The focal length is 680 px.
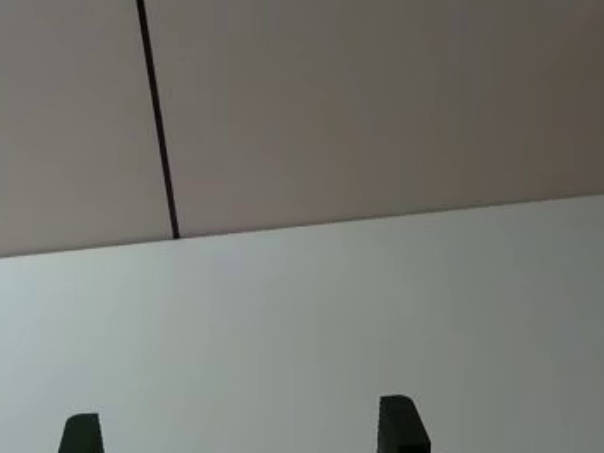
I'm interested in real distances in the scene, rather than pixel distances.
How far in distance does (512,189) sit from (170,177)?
10.58 inches

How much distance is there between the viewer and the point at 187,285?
47.2 centimetres

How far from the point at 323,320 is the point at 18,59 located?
0.860 ft

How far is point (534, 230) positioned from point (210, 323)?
0.830ft

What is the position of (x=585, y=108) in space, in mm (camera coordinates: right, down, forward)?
(208, -87, 520)

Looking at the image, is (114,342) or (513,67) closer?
(114,342)

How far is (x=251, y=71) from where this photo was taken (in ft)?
1.50

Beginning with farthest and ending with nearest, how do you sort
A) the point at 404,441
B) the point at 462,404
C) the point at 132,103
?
1. the point at 132,103
2. the point at 462,404
3. the point at 404,441

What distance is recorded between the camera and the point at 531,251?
0.50 m

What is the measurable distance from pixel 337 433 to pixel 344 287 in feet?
0.39

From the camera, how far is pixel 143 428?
14.59 inches

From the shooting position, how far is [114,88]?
1.462 feet

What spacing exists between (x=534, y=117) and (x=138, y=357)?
33.3cm

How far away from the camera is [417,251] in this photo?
0.50 metres

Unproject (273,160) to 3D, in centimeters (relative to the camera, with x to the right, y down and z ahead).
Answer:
(-2.2, -4.9, 50.0)

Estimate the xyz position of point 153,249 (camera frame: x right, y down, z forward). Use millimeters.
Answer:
(-114, 18, 507)

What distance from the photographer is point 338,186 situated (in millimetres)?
523

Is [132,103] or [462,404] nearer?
[462,404]

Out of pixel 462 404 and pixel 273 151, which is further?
pixel 273 151

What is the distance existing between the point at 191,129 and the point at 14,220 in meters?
0.15

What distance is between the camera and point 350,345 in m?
0.43

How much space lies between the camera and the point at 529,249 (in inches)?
19.82

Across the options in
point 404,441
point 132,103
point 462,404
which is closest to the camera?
point 404,441
